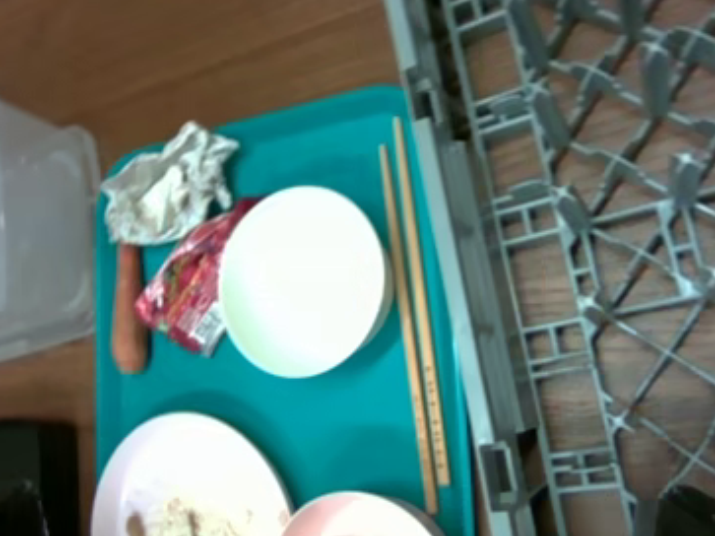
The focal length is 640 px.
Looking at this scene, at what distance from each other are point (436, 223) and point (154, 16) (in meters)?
0.38

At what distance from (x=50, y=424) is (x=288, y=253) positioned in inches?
11.34

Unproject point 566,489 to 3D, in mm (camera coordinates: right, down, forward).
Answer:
(114, 121, 346)

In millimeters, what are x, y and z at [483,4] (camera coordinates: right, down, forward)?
(80, -167, 411)

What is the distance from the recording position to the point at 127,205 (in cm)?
47.6

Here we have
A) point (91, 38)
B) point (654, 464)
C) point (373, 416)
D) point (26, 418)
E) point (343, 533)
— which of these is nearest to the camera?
point (654, 464)

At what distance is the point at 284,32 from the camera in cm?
49.4

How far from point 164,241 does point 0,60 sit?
1.076 feet

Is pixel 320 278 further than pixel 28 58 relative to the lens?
No

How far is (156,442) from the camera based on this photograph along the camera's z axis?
1.553 ft

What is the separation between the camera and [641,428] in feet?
1.12

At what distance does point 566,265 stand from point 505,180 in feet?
0.22

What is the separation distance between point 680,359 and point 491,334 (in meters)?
0.10

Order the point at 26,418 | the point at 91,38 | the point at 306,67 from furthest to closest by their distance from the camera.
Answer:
the point at 91,38 > the point at 26,418 > the point at 306,67

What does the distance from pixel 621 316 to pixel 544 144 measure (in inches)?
4.24

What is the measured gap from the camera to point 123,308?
0.49 m

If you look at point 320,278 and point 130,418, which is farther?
point 130,418

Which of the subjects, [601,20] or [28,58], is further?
[28,58]

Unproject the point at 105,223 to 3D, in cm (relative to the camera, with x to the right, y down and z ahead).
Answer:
(-21.1, -3.7, 53.0)

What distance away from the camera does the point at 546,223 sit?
14.76 inches

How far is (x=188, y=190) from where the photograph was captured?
473 millimetres

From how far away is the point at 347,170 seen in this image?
448mm

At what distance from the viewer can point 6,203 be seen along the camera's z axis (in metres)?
0.46
